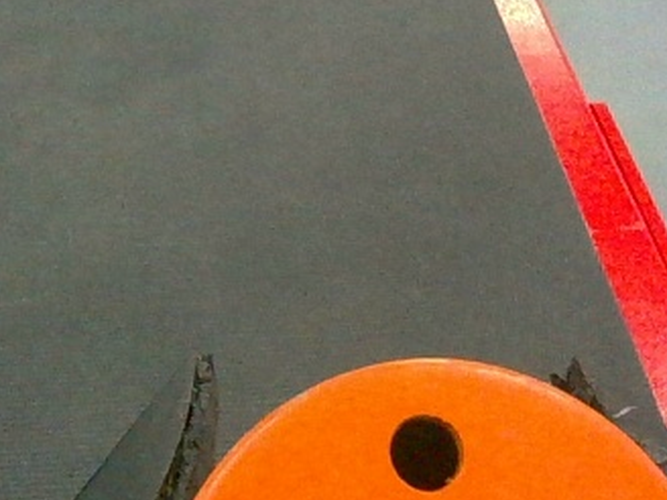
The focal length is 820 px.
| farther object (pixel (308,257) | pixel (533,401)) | pixel (308,257) |
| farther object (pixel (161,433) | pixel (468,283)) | pixel (468,283) |
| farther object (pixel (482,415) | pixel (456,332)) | pixel (456,332) |
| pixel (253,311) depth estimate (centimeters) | 34 |
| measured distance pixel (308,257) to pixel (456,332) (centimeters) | 7 |
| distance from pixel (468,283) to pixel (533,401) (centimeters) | 29 |
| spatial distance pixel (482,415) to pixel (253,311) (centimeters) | 28 |
